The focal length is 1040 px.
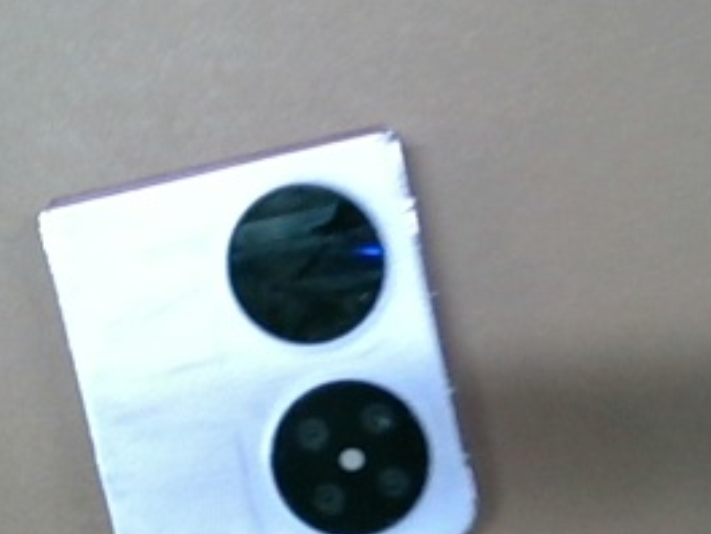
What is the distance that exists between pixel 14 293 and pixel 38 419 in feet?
0.09

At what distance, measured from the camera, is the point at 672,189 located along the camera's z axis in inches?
8.63

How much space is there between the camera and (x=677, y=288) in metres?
0.22

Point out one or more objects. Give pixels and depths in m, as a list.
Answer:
- phone [258,401]: 0.208 m

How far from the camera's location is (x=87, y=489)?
22.7cm

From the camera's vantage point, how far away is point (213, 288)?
0.21m

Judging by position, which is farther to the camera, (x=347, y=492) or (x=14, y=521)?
(x=14, y=521)

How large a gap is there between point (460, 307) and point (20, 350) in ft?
0.32

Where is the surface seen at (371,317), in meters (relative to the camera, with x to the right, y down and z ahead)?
(0.003, 0.010, 0.206)

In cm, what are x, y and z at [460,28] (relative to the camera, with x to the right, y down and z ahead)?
(2.2, -5.0, 22.0)

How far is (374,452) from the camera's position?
207 mm

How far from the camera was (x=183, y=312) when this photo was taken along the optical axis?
8.15 inches

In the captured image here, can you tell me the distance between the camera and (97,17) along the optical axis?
0.733 ft

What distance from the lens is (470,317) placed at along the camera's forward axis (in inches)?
8.74

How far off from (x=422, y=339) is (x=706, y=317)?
0.06 meters

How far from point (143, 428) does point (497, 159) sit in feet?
0.30

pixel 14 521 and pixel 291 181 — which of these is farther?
pixel 14 521
